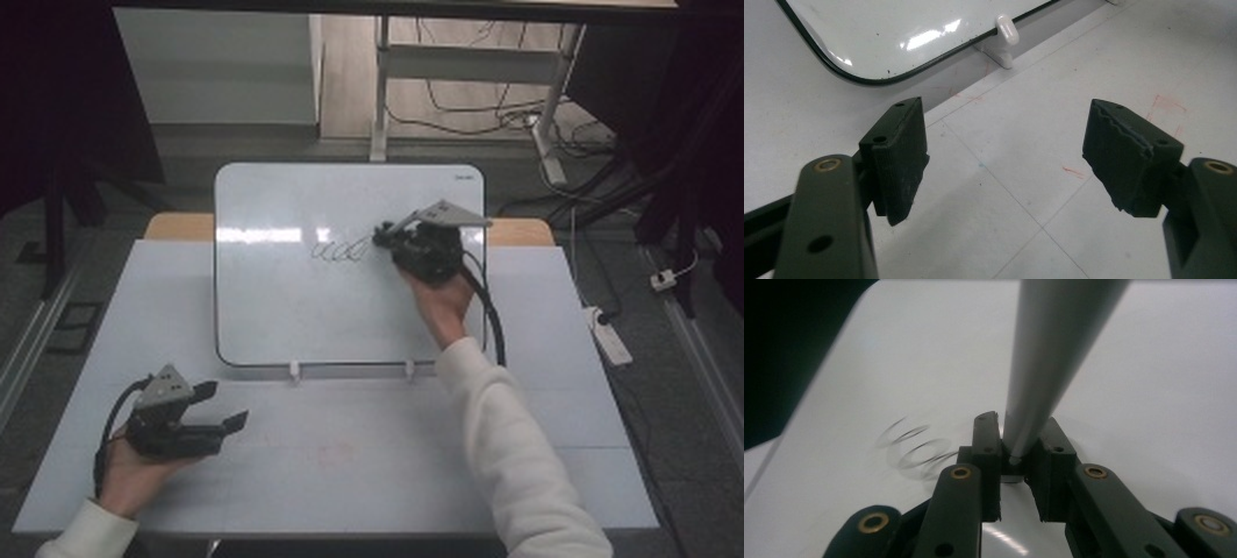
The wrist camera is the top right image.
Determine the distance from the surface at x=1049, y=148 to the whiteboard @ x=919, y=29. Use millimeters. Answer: About 109 mm.
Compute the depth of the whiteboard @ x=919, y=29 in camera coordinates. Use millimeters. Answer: Its depth is about 149 mm.
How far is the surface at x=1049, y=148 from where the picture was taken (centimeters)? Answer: I'd say 16.6 cm.
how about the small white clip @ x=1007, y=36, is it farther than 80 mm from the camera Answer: Yes
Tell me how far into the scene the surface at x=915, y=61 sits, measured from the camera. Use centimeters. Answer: About 14.9 cm from the camera.
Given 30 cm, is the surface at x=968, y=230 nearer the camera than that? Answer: Yes
